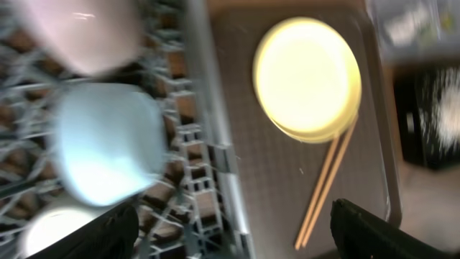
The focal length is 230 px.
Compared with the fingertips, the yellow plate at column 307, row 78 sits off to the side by 12.2 cm right.
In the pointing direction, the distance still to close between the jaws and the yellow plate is 30.6 cm.
